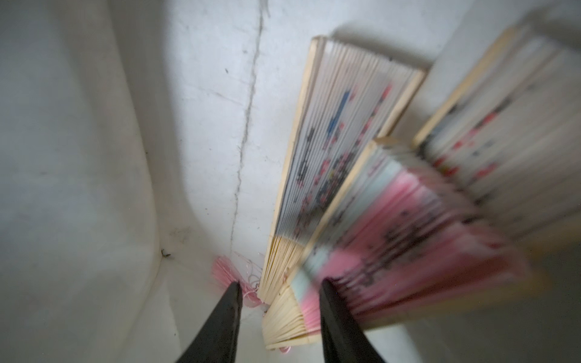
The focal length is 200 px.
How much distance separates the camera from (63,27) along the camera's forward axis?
0.06m

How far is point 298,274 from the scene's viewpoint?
0.355 ft

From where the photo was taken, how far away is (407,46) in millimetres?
63

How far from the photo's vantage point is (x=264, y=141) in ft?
0.32

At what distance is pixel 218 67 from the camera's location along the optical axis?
0.266 feet

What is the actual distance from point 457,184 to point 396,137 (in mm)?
22

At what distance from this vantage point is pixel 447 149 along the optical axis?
0.203ft

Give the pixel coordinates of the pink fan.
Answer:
(393, 251)

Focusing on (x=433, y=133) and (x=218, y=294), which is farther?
(x=218, y=294)

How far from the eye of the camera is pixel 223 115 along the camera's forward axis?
9.6cm

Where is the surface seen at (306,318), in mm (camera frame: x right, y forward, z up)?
(13, 111, -71)

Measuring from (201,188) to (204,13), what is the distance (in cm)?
9.8

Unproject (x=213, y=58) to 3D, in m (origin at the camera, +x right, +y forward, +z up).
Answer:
(-0.027, 0.079, 0.044)

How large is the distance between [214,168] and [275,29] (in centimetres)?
7.9

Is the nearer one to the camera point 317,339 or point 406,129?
point 406,129

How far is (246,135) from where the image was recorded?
0.10 m

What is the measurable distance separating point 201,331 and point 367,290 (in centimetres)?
5.9

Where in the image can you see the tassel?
(225, 273)

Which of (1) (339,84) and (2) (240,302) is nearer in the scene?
(1) (339,84)
